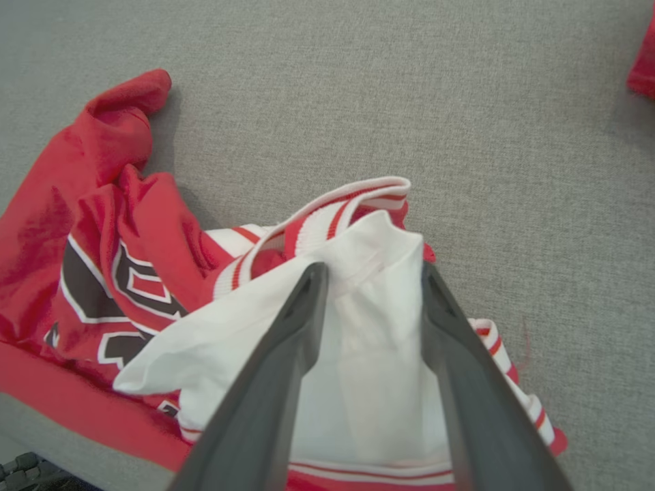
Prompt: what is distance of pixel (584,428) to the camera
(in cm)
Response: Close to 12.7 centimeters.

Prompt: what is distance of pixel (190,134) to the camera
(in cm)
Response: Close to 22.6 centimeters.

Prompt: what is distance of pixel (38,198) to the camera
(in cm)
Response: Close to 18.6 centimeters.

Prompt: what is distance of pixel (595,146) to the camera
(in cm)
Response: Close to 15.7 centimeters.

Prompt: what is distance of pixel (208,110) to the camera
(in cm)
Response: Close to 22.9 centimeters.

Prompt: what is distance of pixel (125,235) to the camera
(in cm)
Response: Close to 15.8 centimeters.

